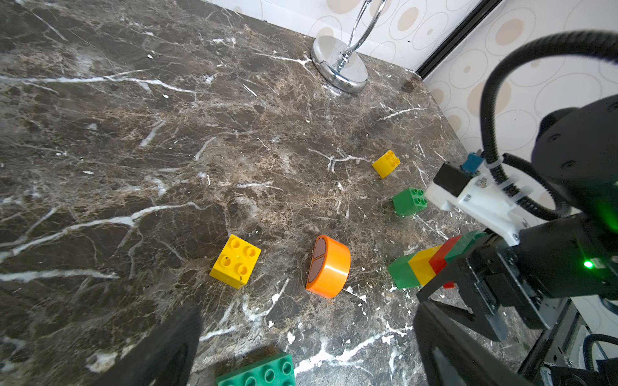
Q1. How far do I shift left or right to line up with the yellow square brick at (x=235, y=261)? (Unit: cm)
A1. Left: 6.2 cm.

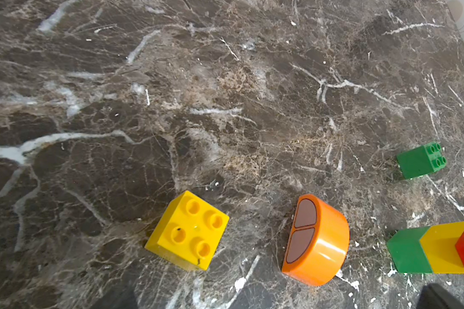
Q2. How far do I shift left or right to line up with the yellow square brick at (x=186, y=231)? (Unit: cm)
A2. Left: 4.9 cm.

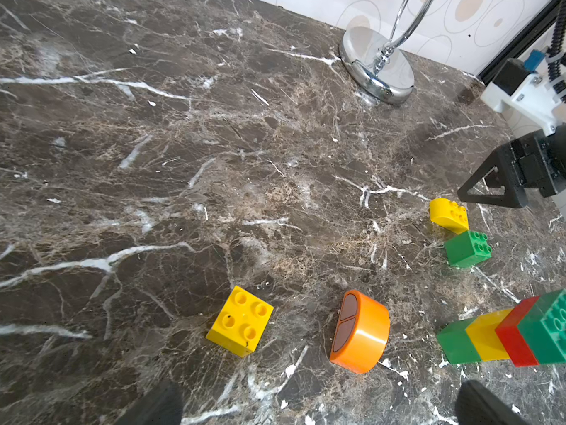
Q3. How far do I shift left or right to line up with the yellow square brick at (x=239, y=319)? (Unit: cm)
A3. Left: 5.2 cm.

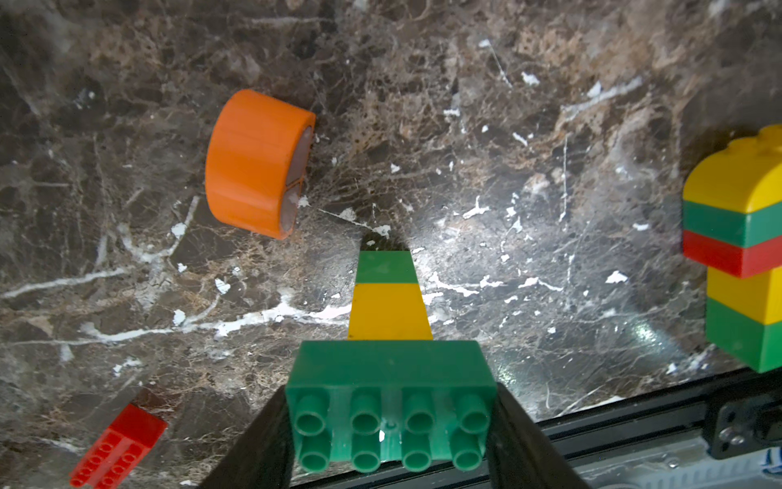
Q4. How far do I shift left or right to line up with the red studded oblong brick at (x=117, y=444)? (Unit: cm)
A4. Left: 19.0 cm.

